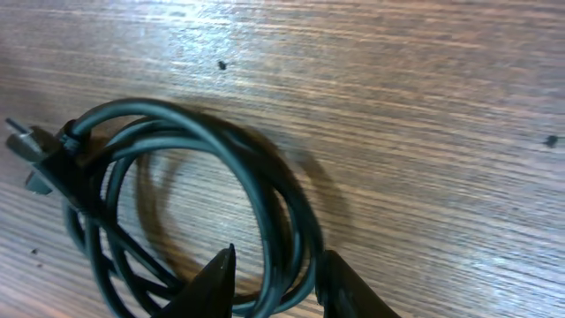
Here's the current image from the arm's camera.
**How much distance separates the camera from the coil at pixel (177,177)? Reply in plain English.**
The depth of the coil at pixel (177,177) is 12 cm.

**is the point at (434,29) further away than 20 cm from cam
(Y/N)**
N

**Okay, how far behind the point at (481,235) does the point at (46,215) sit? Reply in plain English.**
Along the optical axis, the point at (46,215) is offset behind the point at (481,235) by 7 cm.

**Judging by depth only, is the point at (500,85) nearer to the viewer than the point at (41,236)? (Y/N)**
Y

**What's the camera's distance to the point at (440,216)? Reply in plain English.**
Measured from the camera, the point at (440,216) is 9 cm away.

